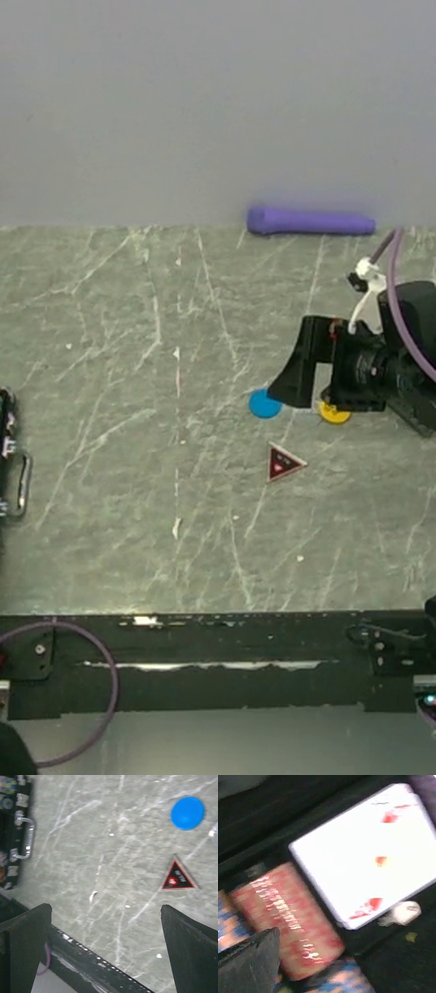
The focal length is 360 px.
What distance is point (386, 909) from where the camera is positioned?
0.247 metres

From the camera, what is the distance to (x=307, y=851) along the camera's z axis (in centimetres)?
24.1

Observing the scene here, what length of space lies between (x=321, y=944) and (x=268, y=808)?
89 mm

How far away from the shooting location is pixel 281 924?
22.2cm

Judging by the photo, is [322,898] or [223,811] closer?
[223,811]

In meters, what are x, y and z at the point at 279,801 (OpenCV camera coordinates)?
(-0.027, -0.049, 0.225)

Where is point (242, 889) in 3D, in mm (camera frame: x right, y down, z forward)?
(-48, 4, 221)

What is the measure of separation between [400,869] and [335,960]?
78 mm

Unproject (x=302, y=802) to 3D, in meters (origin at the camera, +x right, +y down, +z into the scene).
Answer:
(-0.014, -0.050, 0.229)

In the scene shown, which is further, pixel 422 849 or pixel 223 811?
pixel 422 849

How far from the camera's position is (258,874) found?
0.238 metres

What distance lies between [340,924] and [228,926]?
7.0 cm

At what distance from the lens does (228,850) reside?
0.738 ft

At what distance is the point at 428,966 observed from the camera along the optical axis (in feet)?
0.892

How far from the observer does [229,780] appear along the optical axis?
0.683 ft

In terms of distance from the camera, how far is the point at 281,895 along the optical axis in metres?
0.221

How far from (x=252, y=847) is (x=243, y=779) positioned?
0.039 metres

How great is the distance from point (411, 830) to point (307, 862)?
77mm

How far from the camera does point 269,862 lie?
0.241 m

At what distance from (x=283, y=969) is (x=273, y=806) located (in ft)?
0.330
